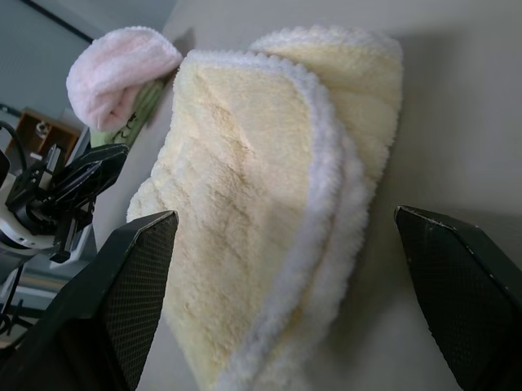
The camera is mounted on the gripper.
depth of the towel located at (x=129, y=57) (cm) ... 38.3
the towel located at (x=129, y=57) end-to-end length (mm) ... 146
